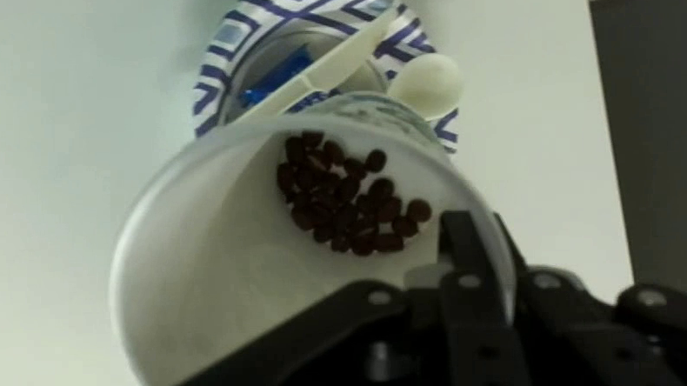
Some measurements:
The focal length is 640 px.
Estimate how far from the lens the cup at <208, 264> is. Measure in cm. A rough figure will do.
19
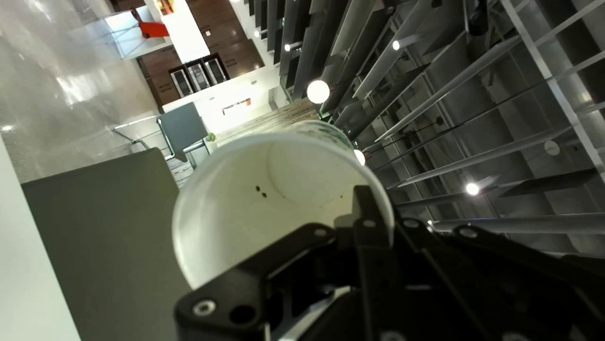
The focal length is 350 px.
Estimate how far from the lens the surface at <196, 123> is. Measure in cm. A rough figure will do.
351
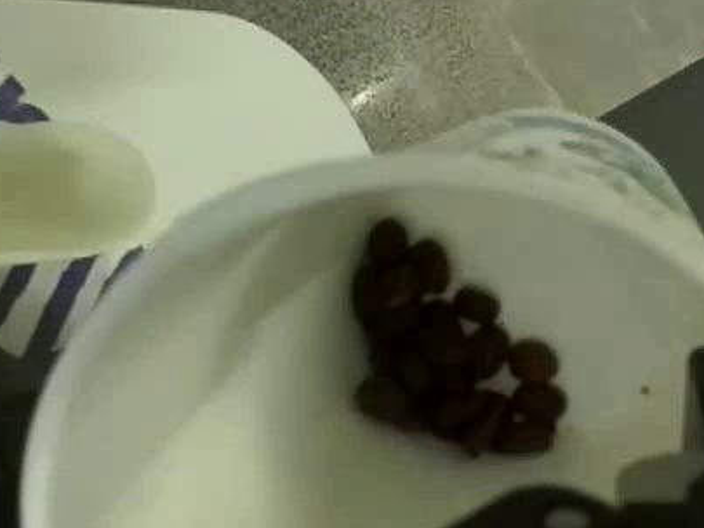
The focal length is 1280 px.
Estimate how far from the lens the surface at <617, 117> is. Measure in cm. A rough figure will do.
64
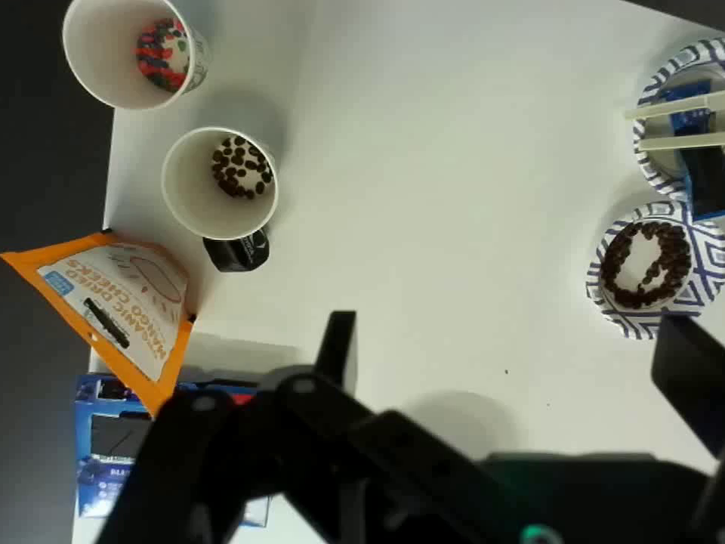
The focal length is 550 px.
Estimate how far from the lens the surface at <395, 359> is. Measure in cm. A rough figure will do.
61
